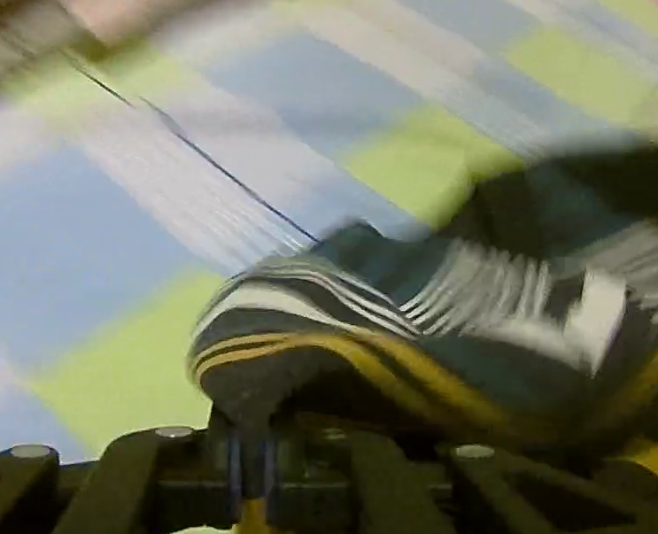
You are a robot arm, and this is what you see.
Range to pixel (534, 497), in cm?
8.9 cm
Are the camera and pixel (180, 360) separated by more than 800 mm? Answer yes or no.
no
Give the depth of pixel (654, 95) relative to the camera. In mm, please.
647 mm
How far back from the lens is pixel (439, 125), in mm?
547 mm
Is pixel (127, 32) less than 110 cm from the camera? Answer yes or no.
yes
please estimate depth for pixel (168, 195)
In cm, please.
45.3 cm
